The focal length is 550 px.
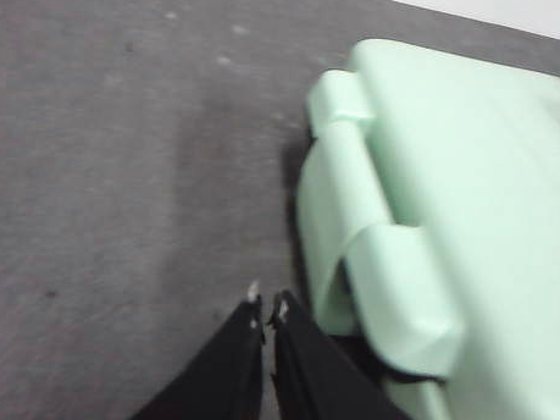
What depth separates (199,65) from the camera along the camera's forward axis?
0.433m

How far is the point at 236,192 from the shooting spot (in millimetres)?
325

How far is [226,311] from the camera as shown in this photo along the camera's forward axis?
0.258 metres

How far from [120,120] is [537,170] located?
9.48 inches

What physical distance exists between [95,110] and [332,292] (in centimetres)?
20.1

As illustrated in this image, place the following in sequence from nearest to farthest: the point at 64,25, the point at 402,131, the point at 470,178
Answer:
the point at 470,178, the point at 402,131, the point at 64,25

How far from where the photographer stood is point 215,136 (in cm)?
36.4

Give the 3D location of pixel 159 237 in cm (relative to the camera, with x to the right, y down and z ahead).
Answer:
(-6.1, 1.4, 28.1)

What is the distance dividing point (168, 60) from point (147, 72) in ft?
0.100

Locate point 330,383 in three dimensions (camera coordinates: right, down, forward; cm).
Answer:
(0.7, 2.6, 8.4)

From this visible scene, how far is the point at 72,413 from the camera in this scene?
8.08 inches

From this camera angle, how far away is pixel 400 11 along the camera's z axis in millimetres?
679

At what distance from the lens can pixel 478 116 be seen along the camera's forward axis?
11.36 inches

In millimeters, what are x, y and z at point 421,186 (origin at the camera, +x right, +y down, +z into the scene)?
(59, -10, 232)

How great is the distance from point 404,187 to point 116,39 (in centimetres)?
28.9

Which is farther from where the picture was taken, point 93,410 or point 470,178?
point 470,178

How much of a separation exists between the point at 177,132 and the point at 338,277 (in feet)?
0.547

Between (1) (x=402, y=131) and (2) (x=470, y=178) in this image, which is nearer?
(2) (x=470, y=178)

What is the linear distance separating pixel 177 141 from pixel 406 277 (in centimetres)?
19.7

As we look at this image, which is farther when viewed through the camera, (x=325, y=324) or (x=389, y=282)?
(x=325, y=324)

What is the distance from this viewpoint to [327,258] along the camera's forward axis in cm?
24.6

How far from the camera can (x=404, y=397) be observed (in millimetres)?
209

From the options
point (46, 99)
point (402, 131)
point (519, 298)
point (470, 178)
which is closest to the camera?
point (519, 298)
